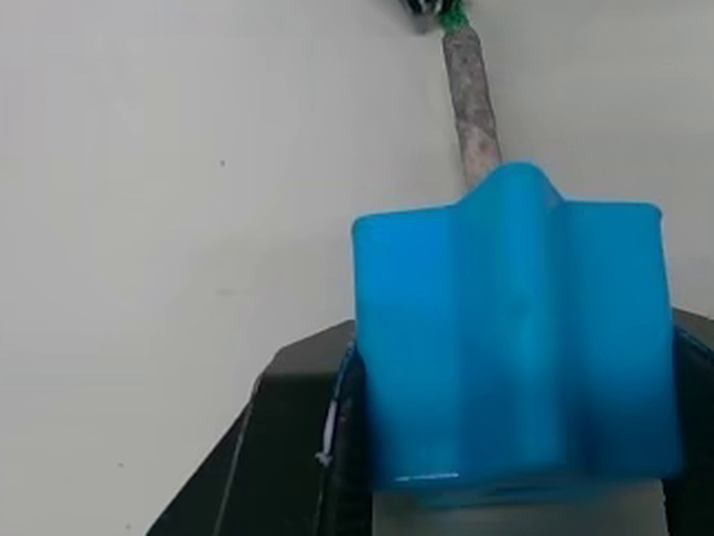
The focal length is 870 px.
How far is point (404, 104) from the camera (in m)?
0.115
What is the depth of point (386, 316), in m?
0.085
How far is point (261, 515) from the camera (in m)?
0.064
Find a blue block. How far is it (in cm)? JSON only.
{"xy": [516, 334], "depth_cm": 7.6}
